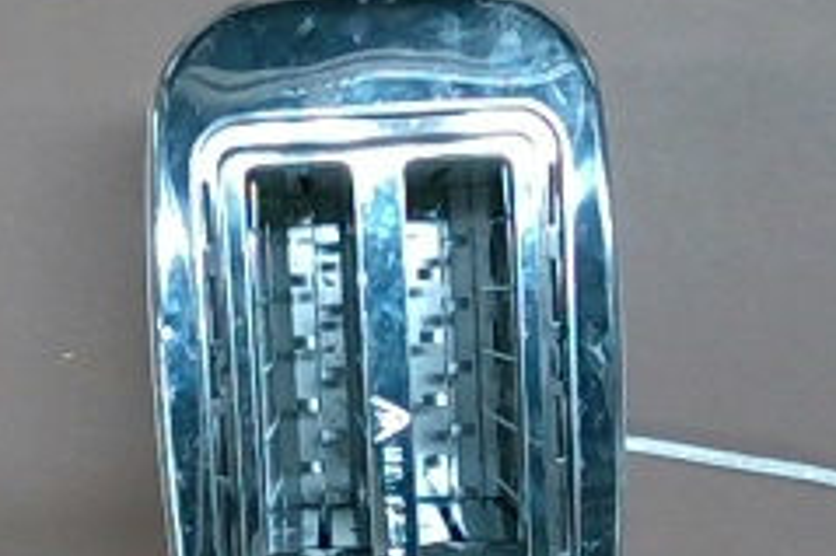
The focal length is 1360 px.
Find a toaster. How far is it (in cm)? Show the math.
Position in the image: (386, 351)
Edges: (155, 370), (620, 346)
Span in the image = √((620 − 155)² + (370 − 346)²) = 466 px
Real span ≈ 15.3 cm
Depth = focal length × real span / span in the image = 1360 × 15.3 / 466 = 44.7 cm
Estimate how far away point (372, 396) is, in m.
0.455
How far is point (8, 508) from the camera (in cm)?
63.4
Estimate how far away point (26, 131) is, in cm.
61.5
